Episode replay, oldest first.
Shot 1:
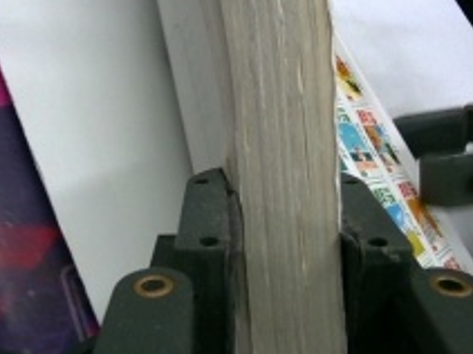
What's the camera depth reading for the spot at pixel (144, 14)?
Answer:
0.173 m
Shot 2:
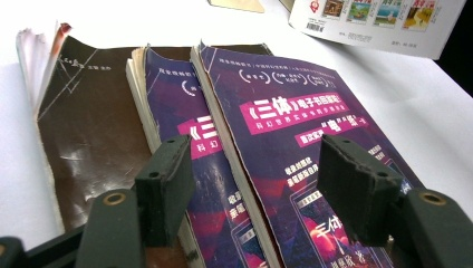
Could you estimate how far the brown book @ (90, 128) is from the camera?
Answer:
0.135 m
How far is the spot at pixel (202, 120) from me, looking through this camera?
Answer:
0.160 m
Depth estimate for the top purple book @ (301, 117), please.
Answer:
0.192 m
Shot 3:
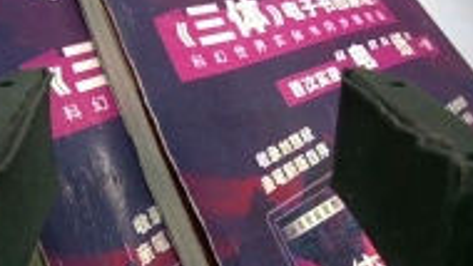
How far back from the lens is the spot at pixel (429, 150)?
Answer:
0.080 m
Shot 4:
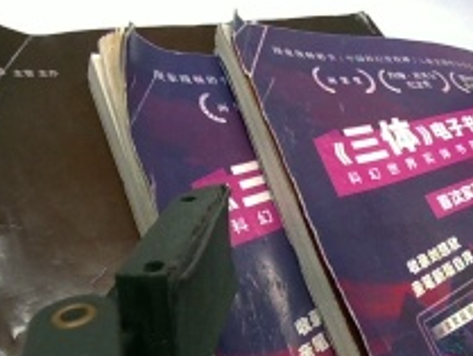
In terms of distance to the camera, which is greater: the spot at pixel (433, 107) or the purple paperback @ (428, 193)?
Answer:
The spot at pixel (433, 107)
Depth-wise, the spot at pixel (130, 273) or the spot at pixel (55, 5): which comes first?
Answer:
The spot at pixel (130, 273)
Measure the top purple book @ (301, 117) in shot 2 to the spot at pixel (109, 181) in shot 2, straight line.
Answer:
0.141 m
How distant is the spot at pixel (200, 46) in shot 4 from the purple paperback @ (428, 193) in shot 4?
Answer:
0.111 m
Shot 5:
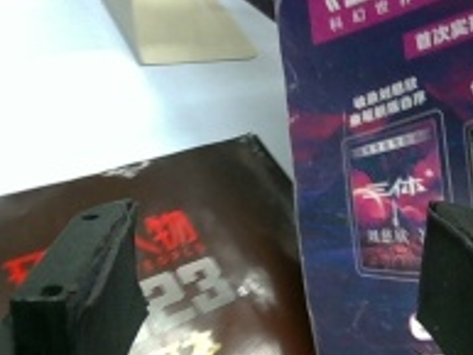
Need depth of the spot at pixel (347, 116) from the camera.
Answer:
0.230 m
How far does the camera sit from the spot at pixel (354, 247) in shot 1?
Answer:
0.077 m
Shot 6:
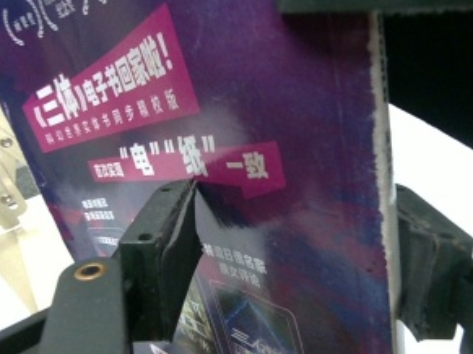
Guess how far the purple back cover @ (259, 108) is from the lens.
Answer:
0.098 m
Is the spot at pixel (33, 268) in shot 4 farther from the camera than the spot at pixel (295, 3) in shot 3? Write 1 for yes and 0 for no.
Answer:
0
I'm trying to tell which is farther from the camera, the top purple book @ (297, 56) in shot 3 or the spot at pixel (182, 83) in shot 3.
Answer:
The top purple book @ (297, 56) in shot 3
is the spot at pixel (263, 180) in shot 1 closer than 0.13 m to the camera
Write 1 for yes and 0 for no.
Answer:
1
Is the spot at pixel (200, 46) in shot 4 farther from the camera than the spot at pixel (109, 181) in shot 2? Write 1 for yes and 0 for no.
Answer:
1
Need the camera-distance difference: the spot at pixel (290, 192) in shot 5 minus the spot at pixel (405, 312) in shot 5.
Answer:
0.064 m
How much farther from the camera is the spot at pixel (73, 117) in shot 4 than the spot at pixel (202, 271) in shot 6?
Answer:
0.028 m
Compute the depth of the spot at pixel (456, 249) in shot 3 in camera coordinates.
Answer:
0.079 m
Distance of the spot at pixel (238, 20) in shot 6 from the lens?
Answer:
0.088 m
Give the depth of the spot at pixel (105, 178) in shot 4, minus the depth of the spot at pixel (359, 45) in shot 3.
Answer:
-0.055 m
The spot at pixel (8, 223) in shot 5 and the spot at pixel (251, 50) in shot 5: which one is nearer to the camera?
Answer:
The spot at pixel (8, 223) in shot 5
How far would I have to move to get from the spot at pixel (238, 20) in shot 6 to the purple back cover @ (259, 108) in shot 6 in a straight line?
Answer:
0.023 m
